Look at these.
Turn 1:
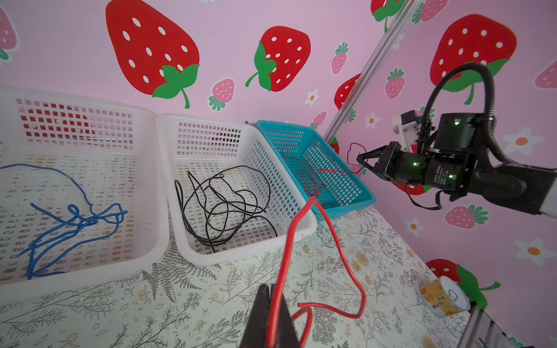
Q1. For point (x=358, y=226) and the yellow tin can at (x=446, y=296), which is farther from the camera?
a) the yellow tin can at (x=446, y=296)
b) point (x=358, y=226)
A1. b

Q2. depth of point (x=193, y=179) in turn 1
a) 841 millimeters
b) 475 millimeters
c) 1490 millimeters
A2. b

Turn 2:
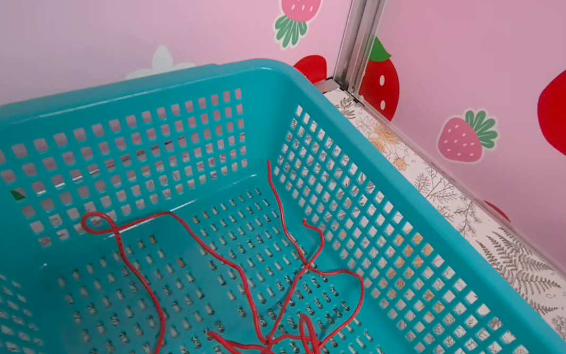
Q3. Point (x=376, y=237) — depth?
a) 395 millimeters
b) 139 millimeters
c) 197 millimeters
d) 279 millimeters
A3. d

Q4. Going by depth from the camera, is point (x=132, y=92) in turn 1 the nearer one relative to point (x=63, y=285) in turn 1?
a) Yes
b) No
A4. b

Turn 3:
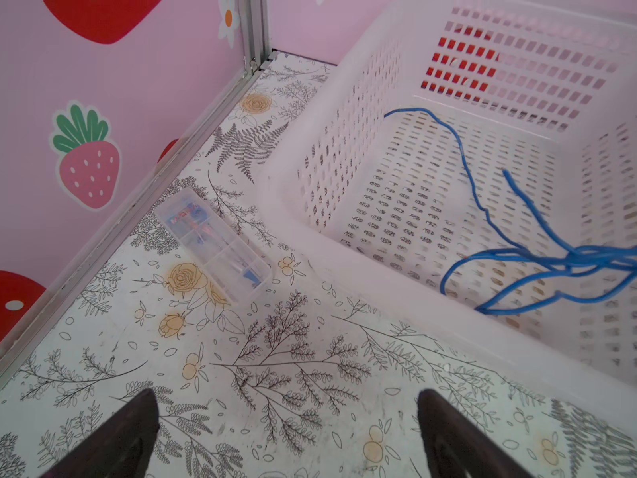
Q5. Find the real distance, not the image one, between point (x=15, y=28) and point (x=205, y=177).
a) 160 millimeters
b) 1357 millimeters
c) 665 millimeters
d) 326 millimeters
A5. a

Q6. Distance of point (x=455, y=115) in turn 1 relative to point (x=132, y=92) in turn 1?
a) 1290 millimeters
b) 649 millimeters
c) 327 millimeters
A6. b

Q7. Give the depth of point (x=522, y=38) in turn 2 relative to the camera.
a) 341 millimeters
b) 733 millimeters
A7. a

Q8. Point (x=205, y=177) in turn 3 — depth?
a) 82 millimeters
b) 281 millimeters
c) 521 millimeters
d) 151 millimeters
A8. b

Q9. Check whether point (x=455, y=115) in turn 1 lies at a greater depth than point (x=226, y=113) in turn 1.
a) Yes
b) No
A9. b

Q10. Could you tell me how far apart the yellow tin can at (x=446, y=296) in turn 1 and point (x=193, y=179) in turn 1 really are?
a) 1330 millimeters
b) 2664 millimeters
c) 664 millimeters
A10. c

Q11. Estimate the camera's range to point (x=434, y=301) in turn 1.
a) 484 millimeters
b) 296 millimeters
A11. a

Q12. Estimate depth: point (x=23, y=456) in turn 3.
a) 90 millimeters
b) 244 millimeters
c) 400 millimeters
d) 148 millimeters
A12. d

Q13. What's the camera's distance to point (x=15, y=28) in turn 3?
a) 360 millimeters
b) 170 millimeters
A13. b

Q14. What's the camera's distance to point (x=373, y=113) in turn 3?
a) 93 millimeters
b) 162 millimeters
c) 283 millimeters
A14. c

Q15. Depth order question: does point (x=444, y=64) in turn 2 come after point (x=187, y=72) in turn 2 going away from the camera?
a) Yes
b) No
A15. a

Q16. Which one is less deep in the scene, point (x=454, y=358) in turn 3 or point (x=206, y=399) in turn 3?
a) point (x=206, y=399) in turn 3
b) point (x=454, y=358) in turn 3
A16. a

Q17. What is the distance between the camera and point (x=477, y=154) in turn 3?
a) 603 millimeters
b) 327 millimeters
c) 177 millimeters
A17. b

